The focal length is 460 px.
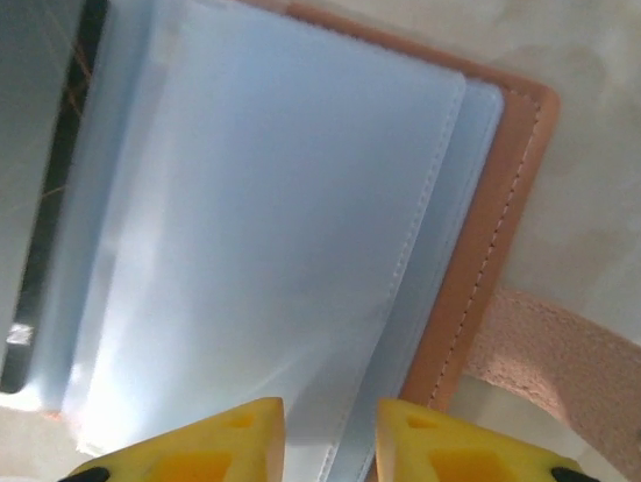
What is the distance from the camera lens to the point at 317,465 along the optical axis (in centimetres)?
10.3

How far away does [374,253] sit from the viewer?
95mm

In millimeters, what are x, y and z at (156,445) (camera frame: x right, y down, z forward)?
(-25, 31, 70)

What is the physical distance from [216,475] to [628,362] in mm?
82

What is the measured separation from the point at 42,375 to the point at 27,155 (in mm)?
49

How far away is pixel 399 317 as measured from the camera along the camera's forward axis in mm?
97

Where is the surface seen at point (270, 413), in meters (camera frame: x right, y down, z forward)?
(-0.009, 0.031, 0.081)

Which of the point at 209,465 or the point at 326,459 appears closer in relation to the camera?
the point at 209,465

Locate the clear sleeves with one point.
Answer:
[293,243]

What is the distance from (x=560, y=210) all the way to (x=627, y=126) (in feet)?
0.071

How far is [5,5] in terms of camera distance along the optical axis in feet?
0.287

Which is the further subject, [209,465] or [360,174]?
[360,174]

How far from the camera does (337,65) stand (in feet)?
0.296

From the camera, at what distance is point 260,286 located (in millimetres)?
97

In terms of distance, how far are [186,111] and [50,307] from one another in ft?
0.172

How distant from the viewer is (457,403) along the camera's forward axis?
104 millimetres

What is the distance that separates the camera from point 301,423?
101mm

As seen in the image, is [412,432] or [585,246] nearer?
[412,432]

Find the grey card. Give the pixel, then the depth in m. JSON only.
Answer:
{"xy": [14, 174], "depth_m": 0.093}
